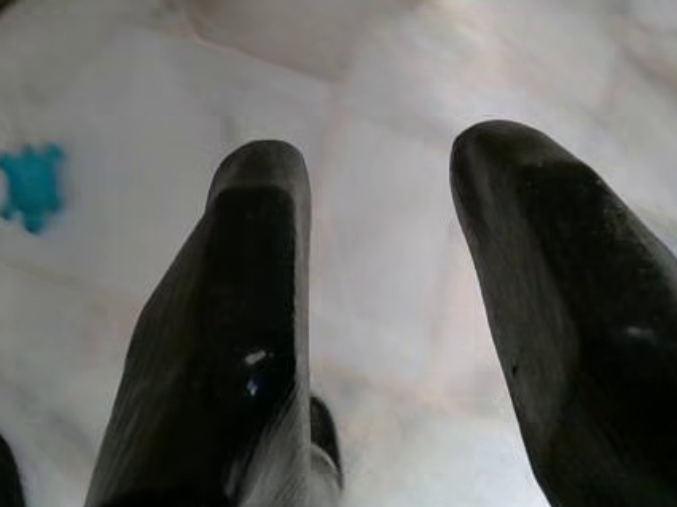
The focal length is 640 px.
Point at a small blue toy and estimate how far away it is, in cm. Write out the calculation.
Pixel: (32, 169)
Edges: (28, 145), (28, 231)
Apparent size = 231 - 145 = 86 px
Real size ≈ 9.2 cm
Distance from the camera = focal length × real size / apparent size = 640 × 9.2 / 86 = 68.5 cm
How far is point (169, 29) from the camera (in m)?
0.748
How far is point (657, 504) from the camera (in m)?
0.099
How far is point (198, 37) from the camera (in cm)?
73.9
